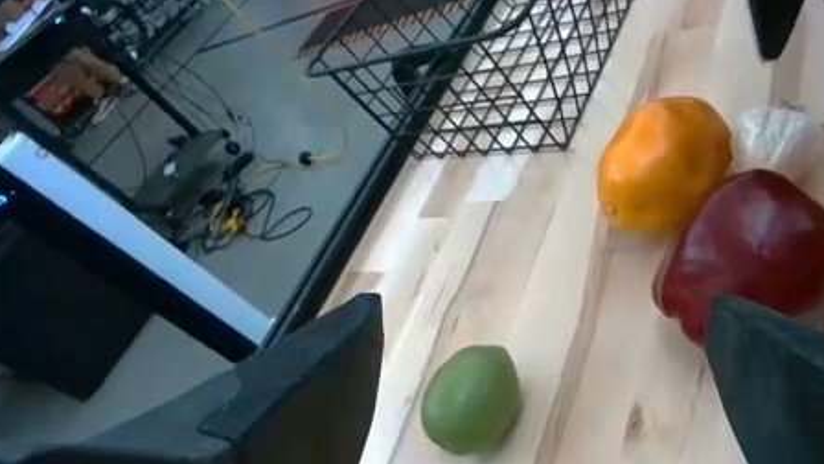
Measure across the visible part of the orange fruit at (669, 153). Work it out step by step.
Physical size ≈ 8.7 cm
Endpoints: (614, 224), (709, 105)
Apparent size = sqrt((709 - 614)^2 + (224 - 105)^2) = 152 px
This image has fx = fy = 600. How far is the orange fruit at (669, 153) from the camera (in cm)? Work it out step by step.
Distance from the camera = focal length * physical size / apparent size = 600 * 8.7 / 152 = 34.3 cm
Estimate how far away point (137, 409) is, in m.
2.07
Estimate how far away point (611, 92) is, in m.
0.48
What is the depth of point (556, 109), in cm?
48.7
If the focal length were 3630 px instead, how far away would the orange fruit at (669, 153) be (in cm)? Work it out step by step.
Distance from the camera = focal length * physical size / apparent size = 3630 * 8.7 / 152 = 207.8 cm
